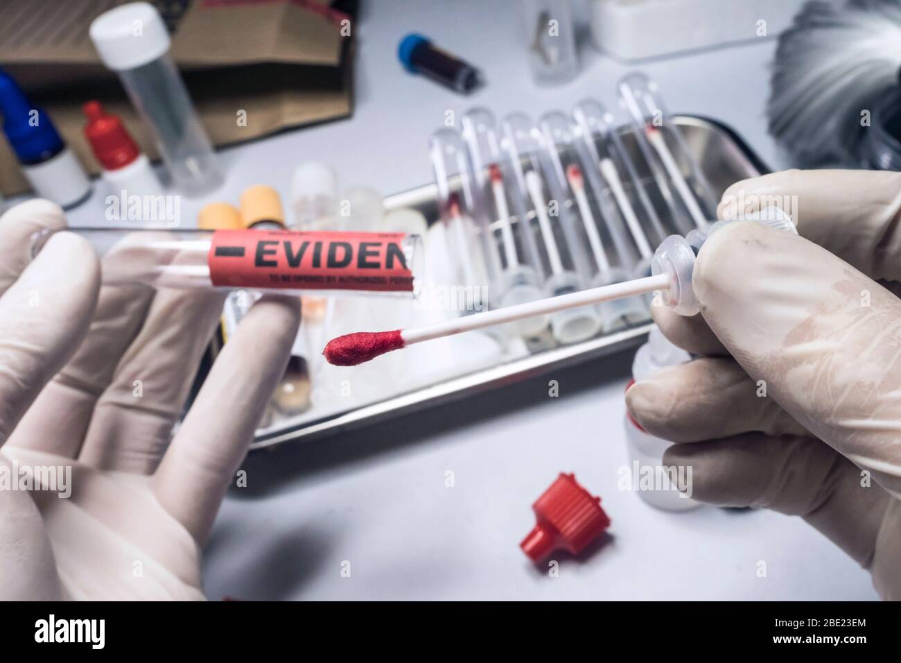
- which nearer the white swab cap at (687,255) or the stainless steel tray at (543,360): The white swab cap
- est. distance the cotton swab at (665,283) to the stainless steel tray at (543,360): 10.3cm
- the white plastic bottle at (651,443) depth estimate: 32.8cm
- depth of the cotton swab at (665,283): 24.9cm
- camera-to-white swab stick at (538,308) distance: 24.1cm
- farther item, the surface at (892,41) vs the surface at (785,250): The surface at (892,41)
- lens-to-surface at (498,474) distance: 34.8cm
